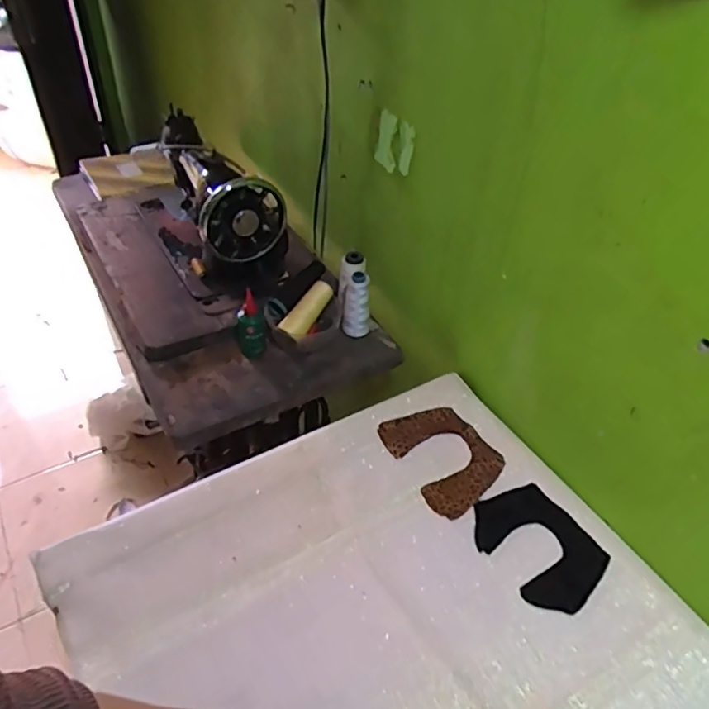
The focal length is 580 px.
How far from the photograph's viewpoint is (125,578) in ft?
2.14

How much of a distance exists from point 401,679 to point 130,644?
0.921ft

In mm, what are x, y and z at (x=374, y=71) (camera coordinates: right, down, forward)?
(30, -415, 856)

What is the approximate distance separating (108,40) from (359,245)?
142.3 cm

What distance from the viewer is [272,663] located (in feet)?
1.98

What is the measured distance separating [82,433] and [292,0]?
1263mm

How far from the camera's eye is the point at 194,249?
1097 mm

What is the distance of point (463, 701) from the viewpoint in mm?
576

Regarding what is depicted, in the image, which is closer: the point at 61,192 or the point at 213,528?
the point at 213,528

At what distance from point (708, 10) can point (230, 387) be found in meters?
0.70

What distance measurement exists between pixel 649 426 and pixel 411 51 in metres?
0.56

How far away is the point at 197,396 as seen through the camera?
89.2 centimetres

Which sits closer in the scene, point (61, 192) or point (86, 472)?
point (61, 192)

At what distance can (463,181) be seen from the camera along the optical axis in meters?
0.79

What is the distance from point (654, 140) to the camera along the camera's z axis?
1.726 feet

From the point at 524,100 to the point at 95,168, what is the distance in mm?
1037

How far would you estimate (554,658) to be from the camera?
23.98 inches

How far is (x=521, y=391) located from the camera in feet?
2.62

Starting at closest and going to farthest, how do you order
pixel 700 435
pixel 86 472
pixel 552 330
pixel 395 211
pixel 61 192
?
pixel 700 435 < pixel 552 330 < pixel 395 211 < pixel 61 192 < pixel 86 472

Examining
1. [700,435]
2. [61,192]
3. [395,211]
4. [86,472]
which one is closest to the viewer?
[700,435]

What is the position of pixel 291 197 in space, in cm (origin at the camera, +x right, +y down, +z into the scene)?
(-15.5, -38.5, 143.4)

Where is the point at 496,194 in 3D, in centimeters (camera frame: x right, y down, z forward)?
(17.9, -20.2, 73.6)
